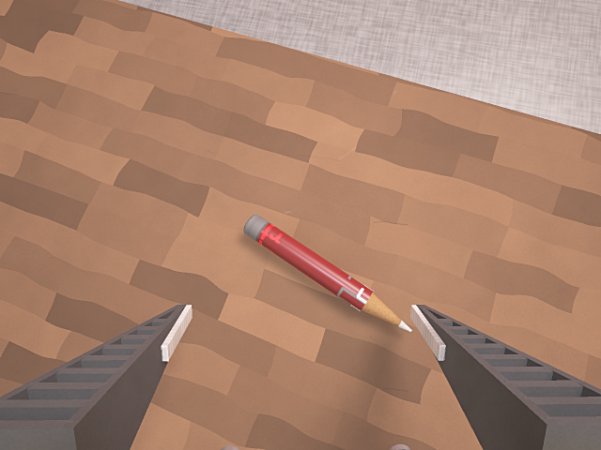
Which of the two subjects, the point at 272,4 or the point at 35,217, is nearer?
the point at 35,217

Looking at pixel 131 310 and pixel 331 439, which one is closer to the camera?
pixel 331 439

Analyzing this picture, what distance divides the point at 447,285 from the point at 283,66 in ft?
0.510

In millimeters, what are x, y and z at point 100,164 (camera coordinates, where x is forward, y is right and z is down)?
(219, -116, -35)

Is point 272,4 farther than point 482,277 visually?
Yes

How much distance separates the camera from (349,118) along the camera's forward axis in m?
0.215

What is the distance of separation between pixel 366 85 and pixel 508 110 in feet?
0.260

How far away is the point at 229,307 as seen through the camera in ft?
0.641

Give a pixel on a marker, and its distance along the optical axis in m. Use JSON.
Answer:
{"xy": [319, 270], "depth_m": 0.184}

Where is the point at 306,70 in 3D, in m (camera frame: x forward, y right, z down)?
(0.224, 0.004, -0.092)

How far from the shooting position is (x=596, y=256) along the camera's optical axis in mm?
188

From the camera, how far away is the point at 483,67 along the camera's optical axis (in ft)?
0.710

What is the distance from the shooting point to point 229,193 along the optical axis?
0.687ft

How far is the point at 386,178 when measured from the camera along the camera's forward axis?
8.07 inches

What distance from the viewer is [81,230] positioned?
21.1 centimetres

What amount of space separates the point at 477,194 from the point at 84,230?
0.705 ft

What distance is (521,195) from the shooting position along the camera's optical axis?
0.198m

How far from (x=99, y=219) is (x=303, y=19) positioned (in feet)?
0.558
